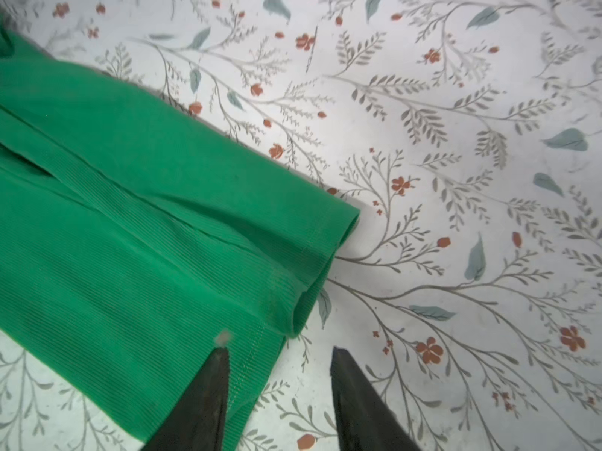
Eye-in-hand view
The forward distance from the fingertips along the tool axis to the green cloth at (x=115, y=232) is 9.7 centimeters.
Relative to the gripper, the green cloth is on the left.
